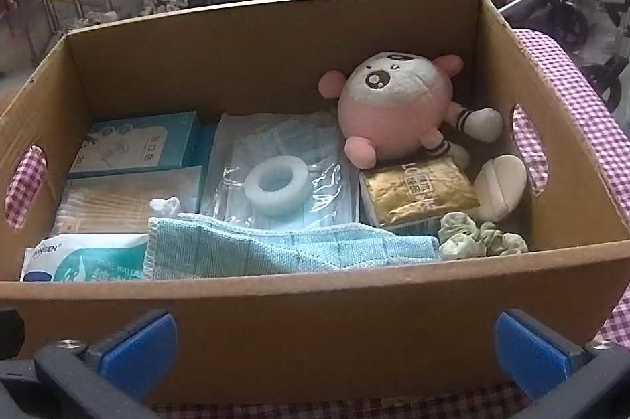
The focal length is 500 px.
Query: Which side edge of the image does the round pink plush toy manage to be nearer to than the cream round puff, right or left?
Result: Left
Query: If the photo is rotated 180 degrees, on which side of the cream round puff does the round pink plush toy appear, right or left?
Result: Right
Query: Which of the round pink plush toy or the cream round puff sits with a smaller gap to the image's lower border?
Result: The cream round puff
